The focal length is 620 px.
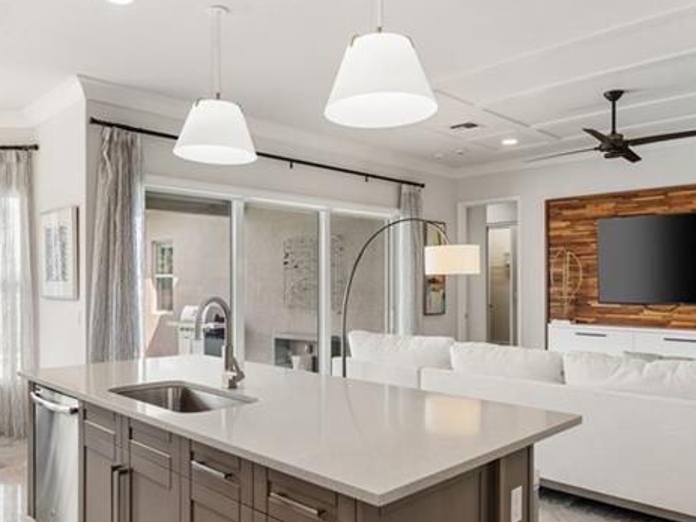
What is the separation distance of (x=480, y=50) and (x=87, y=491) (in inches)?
135

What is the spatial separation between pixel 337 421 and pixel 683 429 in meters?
2.07

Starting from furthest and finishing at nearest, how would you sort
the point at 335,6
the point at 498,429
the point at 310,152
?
the point at 310,152 > the point at 335,6 > the point at 498,429

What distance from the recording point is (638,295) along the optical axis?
6.65 m

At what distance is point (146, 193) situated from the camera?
202 inches

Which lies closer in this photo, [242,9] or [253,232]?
[242,9]

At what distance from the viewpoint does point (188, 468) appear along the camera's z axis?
210 cm

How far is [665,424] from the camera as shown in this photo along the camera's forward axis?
327 cm

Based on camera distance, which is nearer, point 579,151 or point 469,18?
point 469,18

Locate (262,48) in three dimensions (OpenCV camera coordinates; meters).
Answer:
(-0.56, -1.37, 4.04)

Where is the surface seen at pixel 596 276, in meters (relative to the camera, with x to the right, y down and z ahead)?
(2.75, 0.17, 7.02)

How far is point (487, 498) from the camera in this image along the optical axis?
194 cm

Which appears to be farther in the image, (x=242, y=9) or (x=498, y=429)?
(x=242, y=9)

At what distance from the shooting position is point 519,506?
2047 mm

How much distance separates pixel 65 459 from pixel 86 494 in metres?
0.25

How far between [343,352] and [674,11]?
2891 mm

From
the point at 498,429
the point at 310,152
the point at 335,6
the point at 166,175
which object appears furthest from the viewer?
the point at 310,152

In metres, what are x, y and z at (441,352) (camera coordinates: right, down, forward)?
(0.65, 0.65, 4.40)

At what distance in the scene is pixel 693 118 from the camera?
584 centimetres

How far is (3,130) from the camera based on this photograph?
543 centimetres

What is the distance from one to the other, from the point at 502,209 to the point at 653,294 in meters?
2.33

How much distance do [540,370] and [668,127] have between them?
3617 millimetres

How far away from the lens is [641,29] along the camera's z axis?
378 centimetres
